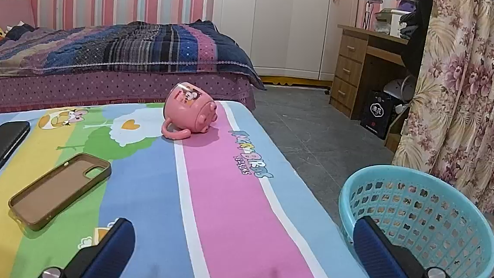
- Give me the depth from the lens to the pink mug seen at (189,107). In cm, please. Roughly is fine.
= 42
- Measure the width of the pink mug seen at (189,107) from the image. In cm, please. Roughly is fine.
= 9
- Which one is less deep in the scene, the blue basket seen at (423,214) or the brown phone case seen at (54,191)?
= brown phone case
